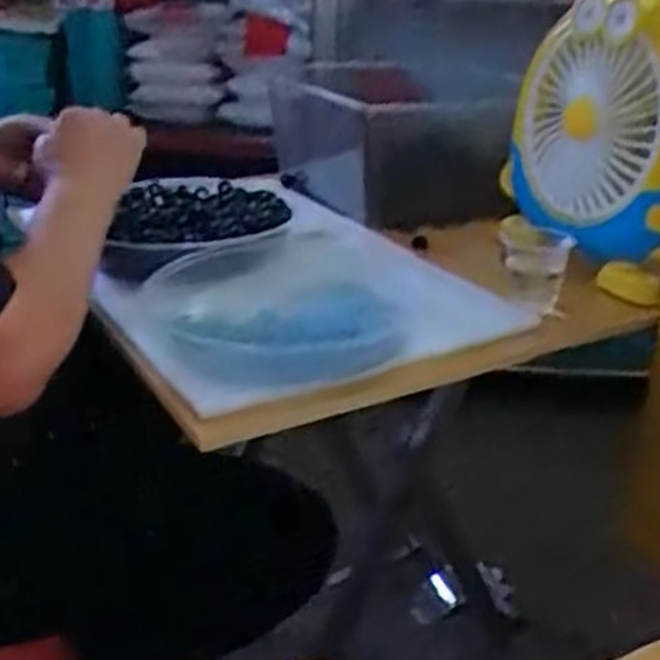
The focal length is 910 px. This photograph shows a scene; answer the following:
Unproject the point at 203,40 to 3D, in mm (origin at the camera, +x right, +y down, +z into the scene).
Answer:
(-247, -567, 1827)

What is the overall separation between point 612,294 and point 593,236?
0.207 ft

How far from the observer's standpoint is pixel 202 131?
1.93 m

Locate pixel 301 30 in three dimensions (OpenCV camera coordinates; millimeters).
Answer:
(-52, -546, 1696)

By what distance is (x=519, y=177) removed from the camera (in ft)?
3.09

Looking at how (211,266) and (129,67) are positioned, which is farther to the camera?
(129,67)

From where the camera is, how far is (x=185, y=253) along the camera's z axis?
2.764 feet

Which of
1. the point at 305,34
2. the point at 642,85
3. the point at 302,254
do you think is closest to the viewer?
the point at 642,85

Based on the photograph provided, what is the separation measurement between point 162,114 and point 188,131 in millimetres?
64

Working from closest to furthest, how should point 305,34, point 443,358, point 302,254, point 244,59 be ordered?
point 443,358, point 302,254, point 305,34, point 244,59

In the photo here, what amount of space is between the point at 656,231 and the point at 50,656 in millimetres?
800

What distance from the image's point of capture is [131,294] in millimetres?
816

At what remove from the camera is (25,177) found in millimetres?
818

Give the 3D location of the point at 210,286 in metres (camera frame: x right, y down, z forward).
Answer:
(-0.111, -0.041, 0.858)

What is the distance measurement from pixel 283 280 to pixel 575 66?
1.146ft

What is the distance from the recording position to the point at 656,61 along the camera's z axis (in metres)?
0.80

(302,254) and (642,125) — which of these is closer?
(642,125)

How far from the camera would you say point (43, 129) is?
0.77 meters

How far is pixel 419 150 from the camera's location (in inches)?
45.42

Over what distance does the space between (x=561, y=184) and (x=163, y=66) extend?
1050 millimetres

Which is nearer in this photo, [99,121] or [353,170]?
[99,121]

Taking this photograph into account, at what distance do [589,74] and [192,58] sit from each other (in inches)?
46.52

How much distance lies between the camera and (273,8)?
193.3 centimetres
